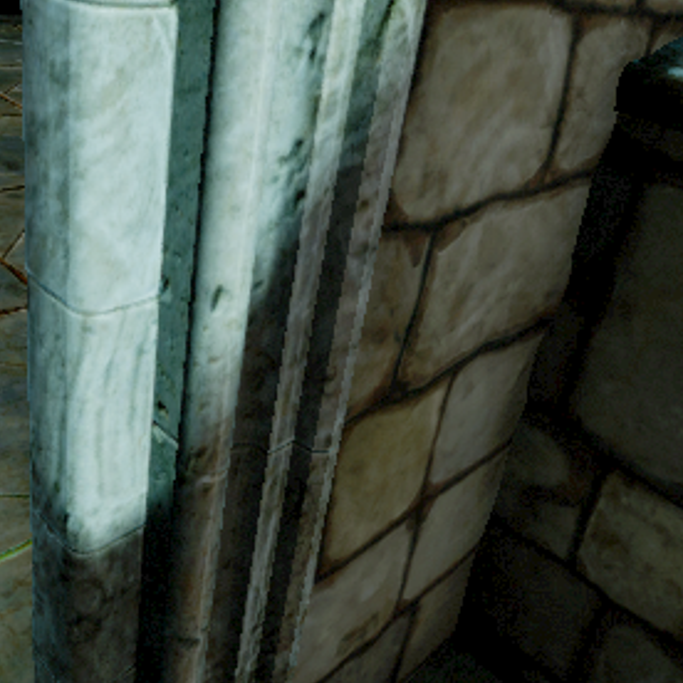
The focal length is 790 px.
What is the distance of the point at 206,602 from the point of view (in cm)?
116

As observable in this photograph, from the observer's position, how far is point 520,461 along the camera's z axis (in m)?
1.88

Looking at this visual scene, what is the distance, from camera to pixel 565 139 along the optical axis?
1.35m

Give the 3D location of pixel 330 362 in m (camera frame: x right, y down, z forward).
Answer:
(-0.01, 0.02, 1.02)

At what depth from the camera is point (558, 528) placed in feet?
6.14

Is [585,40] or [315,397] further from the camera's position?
[585,40]

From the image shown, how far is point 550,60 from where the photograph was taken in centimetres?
121

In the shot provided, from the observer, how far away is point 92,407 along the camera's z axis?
1009 mm

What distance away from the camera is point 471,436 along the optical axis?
1671 millimetres

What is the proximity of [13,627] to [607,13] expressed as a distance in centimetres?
200

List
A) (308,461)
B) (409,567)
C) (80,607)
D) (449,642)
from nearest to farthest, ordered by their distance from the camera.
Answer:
(308,461) < (80,607) < (409,567) < (449,642)

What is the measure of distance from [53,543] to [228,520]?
0.25 meters

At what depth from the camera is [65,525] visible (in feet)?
3.67

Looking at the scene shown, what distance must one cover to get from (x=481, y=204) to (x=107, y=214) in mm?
611

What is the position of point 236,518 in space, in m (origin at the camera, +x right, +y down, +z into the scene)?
(-0.15, 0.25, 1.15)

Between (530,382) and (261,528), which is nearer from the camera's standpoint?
(261,528)

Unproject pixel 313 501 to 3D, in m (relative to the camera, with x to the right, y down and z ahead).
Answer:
(-0.04, 0.22, 1.14)

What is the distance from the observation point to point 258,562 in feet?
3.90

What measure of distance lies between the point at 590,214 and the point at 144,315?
0.97 m

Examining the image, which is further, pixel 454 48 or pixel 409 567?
pixel 409 567

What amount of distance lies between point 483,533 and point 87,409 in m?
1.28

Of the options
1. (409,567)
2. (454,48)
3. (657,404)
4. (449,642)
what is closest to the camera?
(454,48)

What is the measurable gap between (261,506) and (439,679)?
4.09 feet
